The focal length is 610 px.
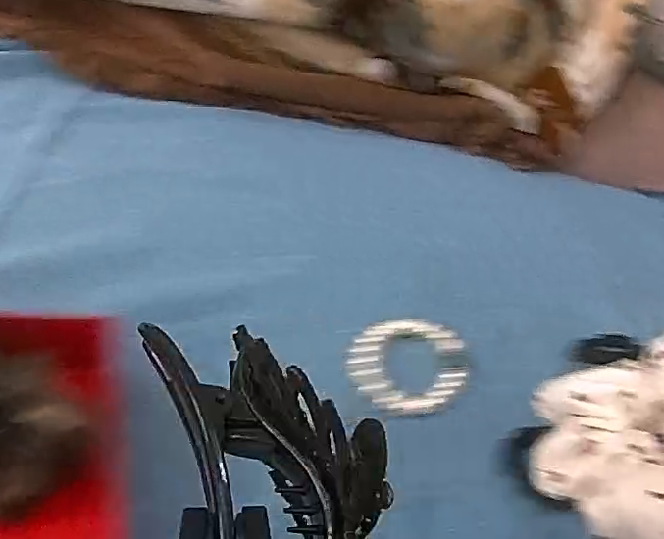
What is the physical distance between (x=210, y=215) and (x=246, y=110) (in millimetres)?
187

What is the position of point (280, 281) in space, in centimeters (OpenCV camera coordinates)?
(-3.1, 0.7, 36.8)

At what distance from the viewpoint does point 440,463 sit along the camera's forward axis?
0.967ft

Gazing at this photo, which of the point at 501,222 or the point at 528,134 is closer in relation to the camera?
the point at 501,222

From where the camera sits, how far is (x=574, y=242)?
530 millimetres

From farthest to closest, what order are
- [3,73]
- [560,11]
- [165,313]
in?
1. [560,11]
2. [3,73]
3. [165,313]

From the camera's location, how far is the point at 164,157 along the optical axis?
17.63 inches

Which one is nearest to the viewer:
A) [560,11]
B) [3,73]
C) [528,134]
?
[3,73]

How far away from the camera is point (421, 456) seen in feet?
0.966

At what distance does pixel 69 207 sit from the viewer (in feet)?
1.216

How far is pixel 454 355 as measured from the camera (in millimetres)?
361

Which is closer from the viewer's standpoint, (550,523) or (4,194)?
(550,523)

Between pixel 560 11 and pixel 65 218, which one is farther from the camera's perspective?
pixel 560 11

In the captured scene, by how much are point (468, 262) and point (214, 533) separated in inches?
14.44

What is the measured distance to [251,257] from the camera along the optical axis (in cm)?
37.9

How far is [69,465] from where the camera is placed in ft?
0.689

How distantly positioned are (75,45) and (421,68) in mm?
324

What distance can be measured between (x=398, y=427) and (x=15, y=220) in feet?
0.868

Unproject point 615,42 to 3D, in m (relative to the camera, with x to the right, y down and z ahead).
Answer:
(0.293, -0.238, 0.540)

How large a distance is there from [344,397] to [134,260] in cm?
14.8

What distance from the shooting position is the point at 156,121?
49.5 cm

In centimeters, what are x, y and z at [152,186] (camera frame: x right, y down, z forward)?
(-12.4, -6.1, 41.2)
